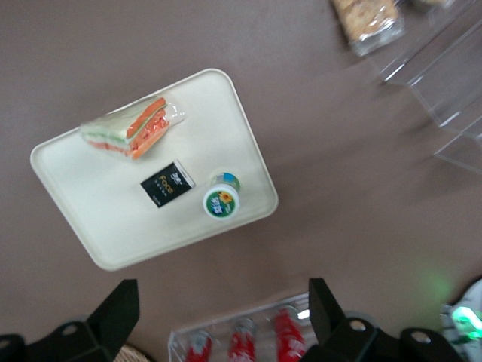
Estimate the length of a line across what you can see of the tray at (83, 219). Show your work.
Actual size ≈ 38.5 cm
Opposite edges: (63, 215), (253, 135)
Size in pixels = √((253 − 63)² + (215 − 135)²) = 206 px
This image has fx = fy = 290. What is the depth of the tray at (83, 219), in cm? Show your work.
Distance from the camera = focal length × actual size / size in pixels = 290 × 38.5 / 206 = 54.2 cm
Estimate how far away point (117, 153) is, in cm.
50.2
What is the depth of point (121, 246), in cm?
56.1
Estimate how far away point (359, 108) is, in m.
0.466
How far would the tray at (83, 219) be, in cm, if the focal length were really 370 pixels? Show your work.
Distance from the camera = focal length × actual size / size in pixels = 370 × 38.5 / 206 = 69.2 cm
